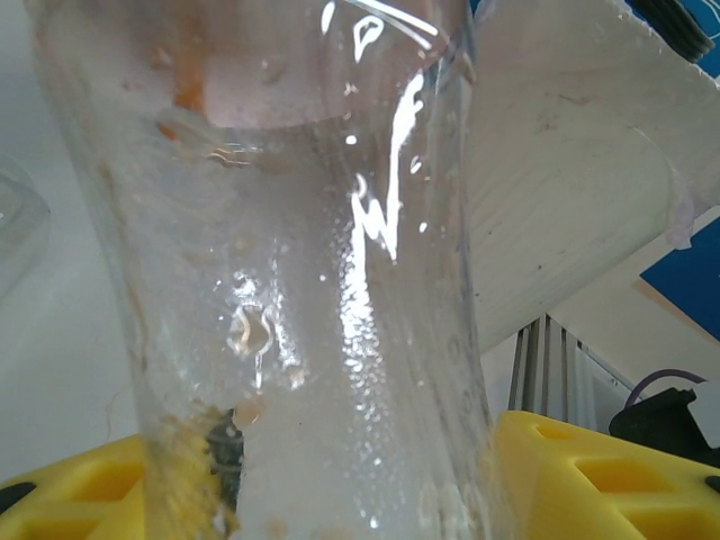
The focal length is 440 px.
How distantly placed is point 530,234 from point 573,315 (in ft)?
1.178

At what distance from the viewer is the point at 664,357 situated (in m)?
0.606

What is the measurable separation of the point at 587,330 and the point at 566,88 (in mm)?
455

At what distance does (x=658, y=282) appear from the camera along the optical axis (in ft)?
1.866

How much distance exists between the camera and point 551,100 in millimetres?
280

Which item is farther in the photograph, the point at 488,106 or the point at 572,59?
the point at 488,106

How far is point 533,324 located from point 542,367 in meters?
0.079

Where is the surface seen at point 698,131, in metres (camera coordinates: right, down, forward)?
(0.206, -0.085, 0.268)

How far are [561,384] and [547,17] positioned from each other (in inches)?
16.52

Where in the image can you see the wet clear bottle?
(315,282)

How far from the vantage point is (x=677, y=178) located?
29.5 cm

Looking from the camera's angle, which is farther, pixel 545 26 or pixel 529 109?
pixel 529 109

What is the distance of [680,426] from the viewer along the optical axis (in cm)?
30.3

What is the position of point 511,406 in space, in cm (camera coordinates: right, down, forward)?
(15.5, 14.1, 45.2)

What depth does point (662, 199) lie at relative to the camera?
310 mm

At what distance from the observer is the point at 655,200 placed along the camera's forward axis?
31.0 cm

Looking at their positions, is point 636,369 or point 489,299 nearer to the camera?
point 489,299

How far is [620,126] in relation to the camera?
0.892 feet
